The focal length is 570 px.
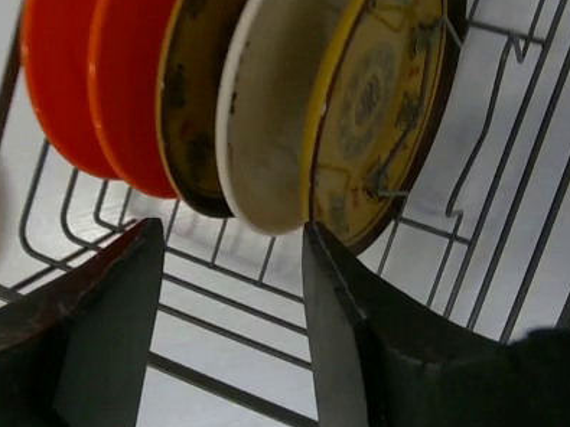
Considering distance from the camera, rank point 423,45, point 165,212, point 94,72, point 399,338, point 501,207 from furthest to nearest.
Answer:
1. point 165,212
2. point 501,207
3. point 423,45
4. point 94,72
5. point 399,338

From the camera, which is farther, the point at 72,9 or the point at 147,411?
the point at 147,411

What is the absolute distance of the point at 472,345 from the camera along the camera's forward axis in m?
0.07

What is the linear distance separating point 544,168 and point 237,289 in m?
0.19

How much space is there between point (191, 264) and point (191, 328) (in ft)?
0.13

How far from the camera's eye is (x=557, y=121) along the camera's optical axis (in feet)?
1.00

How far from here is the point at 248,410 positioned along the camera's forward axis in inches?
14.11

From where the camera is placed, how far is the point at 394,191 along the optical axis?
286mm

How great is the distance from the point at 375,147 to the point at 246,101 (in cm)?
7.1

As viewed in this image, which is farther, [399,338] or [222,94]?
[222,94]

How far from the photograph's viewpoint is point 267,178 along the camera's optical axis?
9.21 inches

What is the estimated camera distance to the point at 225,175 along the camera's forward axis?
0.21 m

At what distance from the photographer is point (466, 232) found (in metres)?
0.32

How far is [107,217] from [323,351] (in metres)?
0.28

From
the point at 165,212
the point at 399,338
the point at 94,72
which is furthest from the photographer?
the point at 165,212

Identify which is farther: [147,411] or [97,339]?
[147,411]

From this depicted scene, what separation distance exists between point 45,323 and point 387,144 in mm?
206

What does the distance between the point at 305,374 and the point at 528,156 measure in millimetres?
178

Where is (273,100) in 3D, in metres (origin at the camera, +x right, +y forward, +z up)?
(-0.005, 0.223, 0.045)

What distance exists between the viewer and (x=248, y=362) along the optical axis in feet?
1.16

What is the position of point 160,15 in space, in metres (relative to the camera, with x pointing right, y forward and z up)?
(-0.048, 0.209, 0.076)

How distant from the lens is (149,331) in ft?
0.43

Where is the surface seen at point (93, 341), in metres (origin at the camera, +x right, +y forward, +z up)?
(-0.029, 0.086, -0.019)
